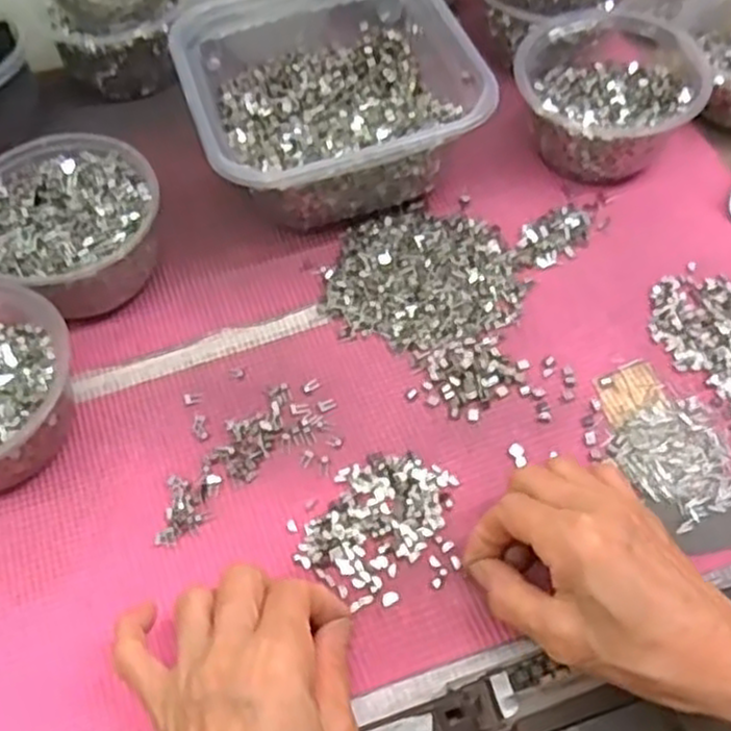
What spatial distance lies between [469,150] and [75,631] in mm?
377

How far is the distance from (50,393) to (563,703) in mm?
284

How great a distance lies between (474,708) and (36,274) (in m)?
0.311

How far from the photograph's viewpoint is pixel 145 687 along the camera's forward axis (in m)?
0.323

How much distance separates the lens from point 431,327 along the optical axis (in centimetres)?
45.8

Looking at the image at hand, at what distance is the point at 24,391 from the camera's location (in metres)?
0.405

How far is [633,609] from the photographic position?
300 mm

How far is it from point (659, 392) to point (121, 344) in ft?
1.016

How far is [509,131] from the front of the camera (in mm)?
547

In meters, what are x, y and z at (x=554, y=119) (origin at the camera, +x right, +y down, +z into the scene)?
(0.115, -0.149, 0.482)

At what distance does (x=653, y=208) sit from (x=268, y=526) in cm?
31.1

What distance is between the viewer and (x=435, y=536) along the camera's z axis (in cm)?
39.2

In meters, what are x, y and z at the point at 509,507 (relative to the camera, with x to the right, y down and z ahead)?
(0.065, 0.064, 0.352)

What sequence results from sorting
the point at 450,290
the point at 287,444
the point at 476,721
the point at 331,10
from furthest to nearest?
1. the point at 331,10
2. the point at 450,290
3. the point at 287,444
4. the point at 476,721

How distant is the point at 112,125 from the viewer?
57.5 cm

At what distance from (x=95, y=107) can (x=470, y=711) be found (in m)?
0.486

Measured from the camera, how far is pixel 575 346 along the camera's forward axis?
1.476 ft

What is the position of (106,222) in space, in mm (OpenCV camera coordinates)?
(-145, -80, 449)

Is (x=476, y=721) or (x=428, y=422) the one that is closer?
(x=476, y=721)

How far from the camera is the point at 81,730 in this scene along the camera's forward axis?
0.356 meters

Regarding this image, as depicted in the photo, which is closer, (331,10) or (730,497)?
(730,497)

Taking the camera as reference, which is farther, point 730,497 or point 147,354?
point 147,354

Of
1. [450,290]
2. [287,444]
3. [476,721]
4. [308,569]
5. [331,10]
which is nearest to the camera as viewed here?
[476,721]
